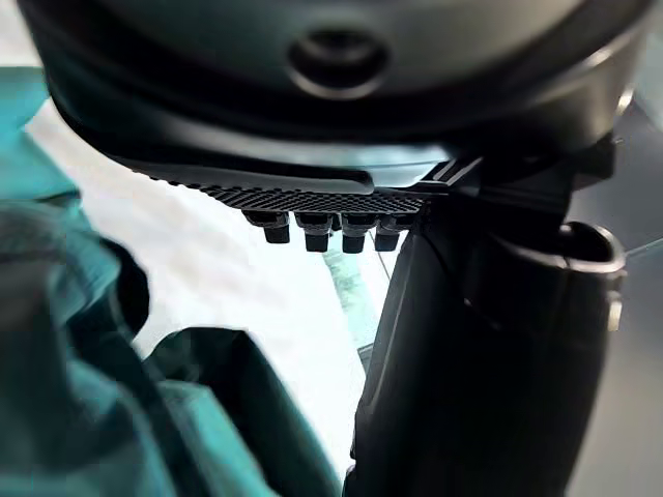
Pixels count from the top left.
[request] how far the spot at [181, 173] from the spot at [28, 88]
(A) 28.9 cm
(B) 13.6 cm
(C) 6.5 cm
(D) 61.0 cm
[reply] B
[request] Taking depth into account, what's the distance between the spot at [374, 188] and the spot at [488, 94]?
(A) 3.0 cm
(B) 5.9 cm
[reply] A
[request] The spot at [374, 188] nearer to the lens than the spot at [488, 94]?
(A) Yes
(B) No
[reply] B
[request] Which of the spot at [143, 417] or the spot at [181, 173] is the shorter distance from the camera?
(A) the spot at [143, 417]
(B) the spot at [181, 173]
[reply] B
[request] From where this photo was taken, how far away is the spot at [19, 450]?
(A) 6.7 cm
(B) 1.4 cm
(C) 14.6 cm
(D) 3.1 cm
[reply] A
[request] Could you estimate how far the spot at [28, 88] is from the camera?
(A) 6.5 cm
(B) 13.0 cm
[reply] B
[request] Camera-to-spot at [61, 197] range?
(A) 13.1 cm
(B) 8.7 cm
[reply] A
